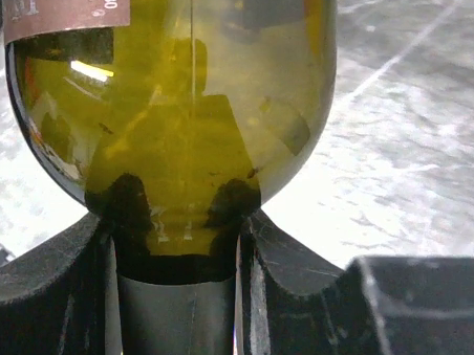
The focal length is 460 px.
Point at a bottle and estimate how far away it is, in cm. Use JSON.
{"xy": [169, 1], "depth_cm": 8.4}
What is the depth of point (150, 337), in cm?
11.1
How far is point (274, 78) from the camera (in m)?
0.093
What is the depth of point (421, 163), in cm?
34.8
